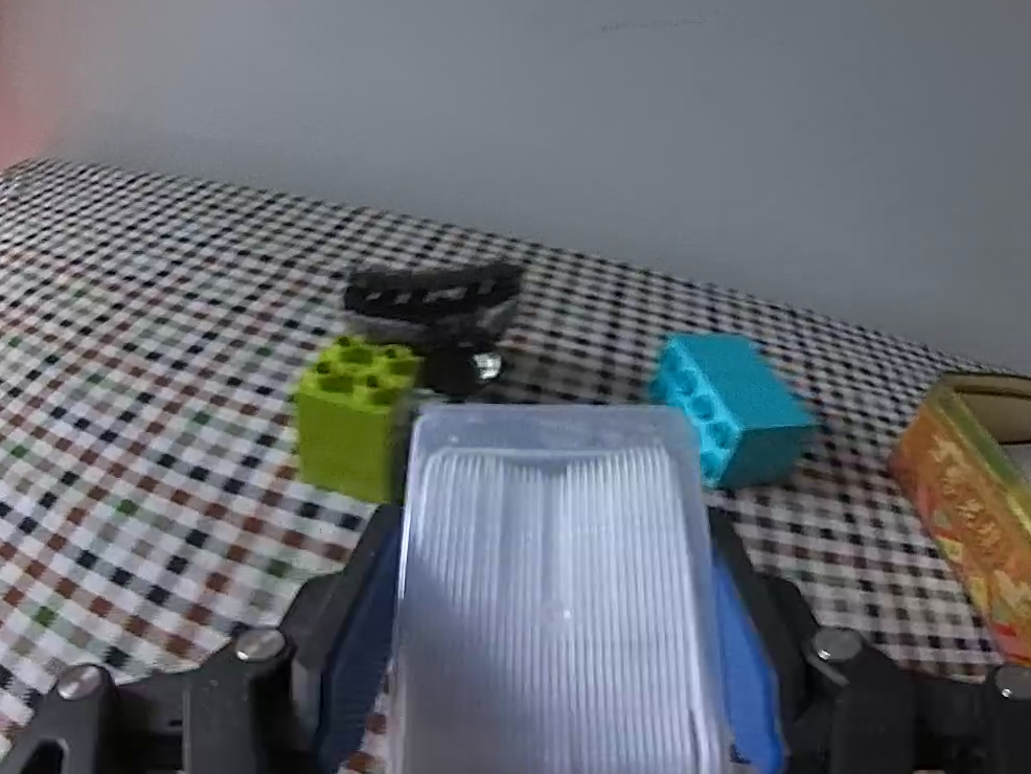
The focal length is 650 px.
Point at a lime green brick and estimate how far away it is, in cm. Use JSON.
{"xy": [354, 388], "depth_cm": 17.8}
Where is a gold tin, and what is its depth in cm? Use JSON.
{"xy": [1028, 577], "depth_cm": 18.0}
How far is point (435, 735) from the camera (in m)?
0.085
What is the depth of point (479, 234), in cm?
38.5
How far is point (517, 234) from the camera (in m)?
0.409
